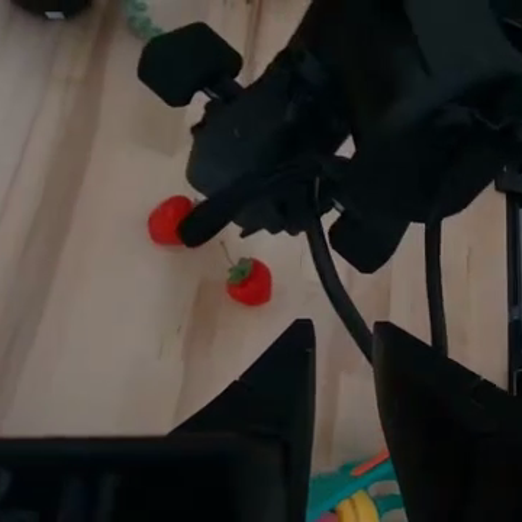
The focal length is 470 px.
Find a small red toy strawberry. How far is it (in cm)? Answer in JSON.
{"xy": [250, 274], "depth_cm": 38.7}
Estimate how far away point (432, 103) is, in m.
0.16
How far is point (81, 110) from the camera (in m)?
0.41
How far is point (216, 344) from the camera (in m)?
0.40
